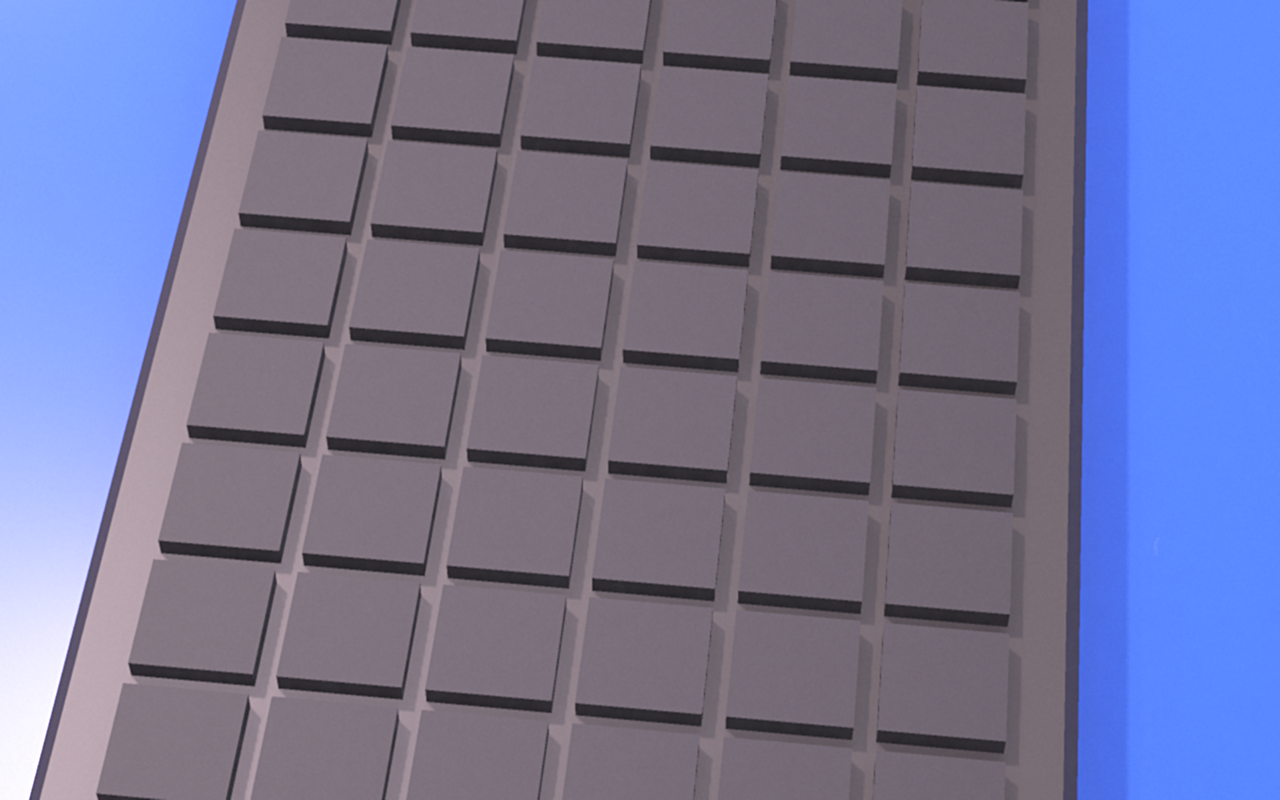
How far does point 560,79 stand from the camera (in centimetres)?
43.6

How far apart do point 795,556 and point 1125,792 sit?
0.172 ft

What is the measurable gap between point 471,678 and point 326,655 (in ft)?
0.062

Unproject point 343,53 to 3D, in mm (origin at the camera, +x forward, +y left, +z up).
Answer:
(439, 44, 52)

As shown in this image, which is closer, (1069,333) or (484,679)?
(484,679)

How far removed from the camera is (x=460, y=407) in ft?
1.321

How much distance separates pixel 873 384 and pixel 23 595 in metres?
0.119

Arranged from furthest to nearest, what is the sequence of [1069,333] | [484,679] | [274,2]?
[274,2], [1069,333], [484,679]

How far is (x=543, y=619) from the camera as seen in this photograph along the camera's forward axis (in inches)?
14.89

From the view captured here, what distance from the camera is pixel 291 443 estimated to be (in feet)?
1.306

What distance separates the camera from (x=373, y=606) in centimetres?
37.9

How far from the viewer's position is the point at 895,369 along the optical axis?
0.407 metres

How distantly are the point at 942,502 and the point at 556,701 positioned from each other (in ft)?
0.196

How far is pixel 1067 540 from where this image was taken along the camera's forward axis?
0.390 m

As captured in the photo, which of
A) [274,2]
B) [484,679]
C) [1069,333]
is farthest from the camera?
[274,2]

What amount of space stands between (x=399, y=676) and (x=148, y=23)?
0.141m

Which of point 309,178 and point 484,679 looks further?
point 309,178

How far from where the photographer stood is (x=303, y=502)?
393 millimetres

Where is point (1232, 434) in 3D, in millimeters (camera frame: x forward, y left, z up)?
(418, -84, -5)

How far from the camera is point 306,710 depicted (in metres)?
0.370

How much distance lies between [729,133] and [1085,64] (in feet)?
0.188

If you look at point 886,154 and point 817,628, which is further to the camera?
point 886,154

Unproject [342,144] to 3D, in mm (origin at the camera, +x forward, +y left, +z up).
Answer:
(428, 43, 37)
